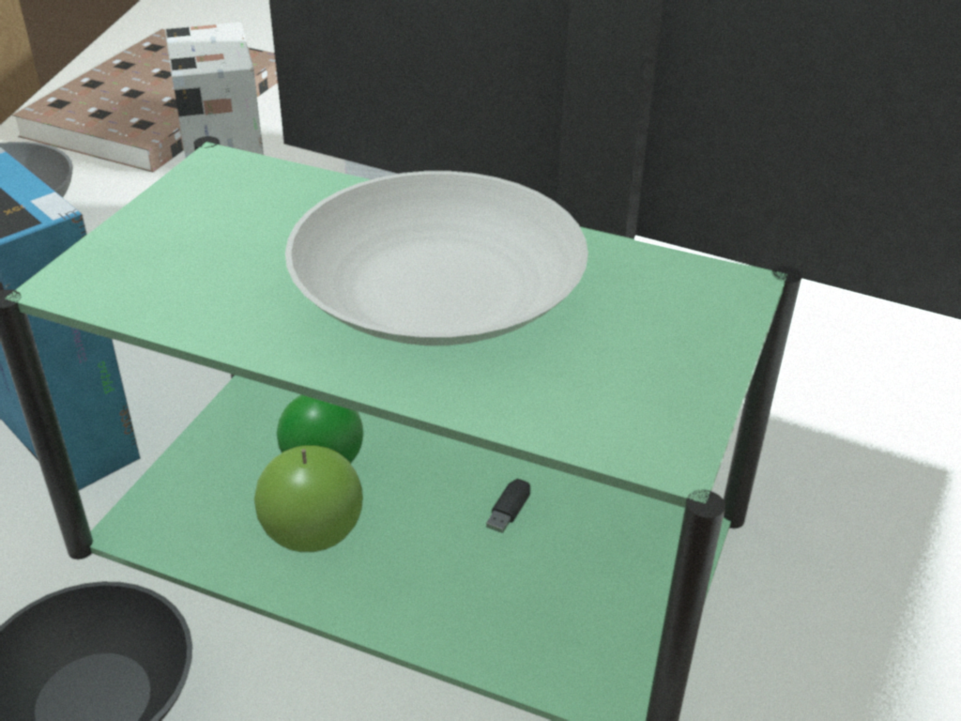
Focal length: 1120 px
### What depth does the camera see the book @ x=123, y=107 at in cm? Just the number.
112.6

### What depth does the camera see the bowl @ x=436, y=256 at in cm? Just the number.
61.3

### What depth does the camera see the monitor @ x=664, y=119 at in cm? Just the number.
77.5

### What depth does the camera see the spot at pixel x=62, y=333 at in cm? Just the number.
67.5

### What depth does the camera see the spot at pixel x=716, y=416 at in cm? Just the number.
52.0

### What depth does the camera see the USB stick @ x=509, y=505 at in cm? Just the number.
71.7

